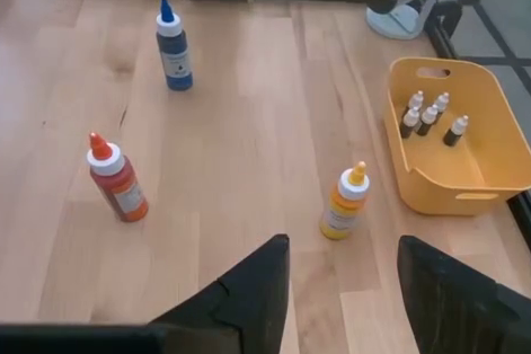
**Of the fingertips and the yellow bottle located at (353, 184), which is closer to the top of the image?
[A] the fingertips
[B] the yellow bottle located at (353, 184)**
[B] the yellow bottle located at (353, 184)

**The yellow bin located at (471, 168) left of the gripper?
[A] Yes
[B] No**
[B] No

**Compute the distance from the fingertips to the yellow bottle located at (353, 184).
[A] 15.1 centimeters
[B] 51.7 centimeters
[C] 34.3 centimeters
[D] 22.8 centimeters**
[D] 22.8 centimeters

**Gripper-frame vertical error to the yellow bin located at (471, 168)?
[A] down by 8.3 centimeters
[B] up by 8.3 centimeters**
[A] down by 8.3 centimeters

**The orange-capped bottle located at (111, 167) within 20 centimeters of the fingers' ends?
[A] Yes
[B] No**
[B] No

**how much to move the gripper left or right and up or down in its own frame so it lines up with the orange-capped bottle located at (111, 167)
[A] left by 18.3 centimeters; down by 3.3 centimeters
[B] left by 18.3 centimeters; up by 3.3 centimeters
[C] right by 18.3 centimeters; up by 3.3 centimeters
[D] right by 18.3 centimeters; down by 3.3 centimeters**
[A] left by 18.3 centimeters; down by 3.3 centimeters

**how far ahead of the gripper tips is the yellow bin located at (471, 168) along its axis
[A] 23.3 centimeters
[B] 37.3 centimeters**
[B] 37.3 centimeters

